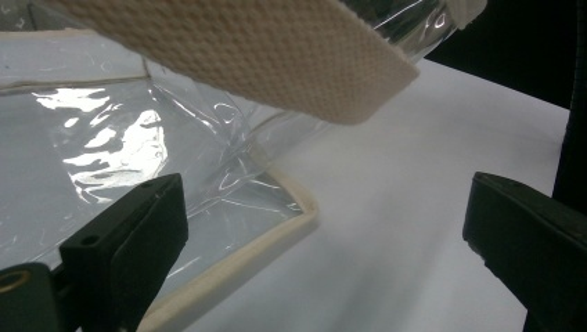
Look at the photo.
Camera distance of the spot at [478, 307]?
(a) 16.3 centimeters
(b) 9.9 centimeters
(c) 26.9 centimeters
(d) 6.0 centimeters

(a)

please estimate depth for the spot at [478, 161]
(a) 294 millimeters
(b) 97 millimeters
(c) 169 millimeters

(a)

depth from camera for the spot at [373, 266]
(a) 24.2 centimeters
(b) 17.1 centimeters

(b)

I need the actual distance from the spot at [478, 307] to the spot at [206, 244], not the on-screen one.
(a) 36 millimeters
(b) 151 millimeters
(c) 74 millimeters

(b)

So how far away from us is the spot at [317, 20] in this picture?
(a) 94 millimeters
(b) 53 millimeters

(b)

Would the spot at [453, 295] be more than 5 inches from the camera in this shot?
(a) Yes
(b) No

(a)

